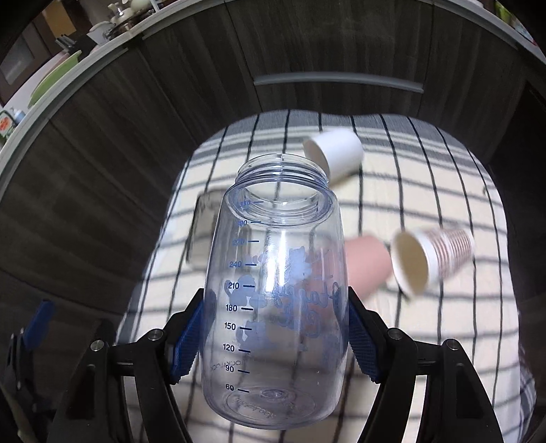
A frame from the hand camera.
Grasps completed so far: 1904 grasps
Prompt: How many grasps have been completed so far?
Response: 1904 grasps

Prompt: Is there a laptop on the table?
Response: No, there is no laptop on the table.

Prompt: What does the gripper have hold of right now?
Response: A clear plastic bottle

Prompt: Of point 117,197 and point 349,148, which one is farther from the camera?
Response: point 117,197

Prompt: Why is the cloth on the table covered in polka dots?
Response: The cloth doesn't have polka dots; it is pale with a grid of dark lines.

Prompt: Estimate, in the real 3D scene, the distance from the checked cloth at 429,190 to point 227,301. (in cm) Number only.
Response: 31.1

